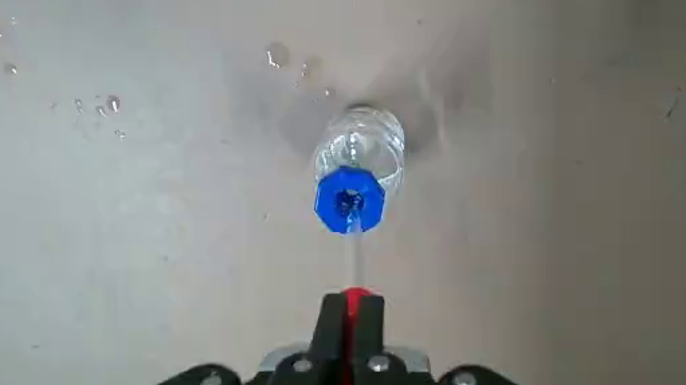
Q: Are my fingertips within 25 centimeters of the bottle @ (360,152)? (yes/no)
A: yes
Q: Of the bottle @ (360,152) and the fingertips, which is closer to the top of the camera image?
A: the bottle @ (360,152)
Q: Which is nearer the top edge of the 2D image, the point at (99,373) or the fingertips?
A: the fingertips
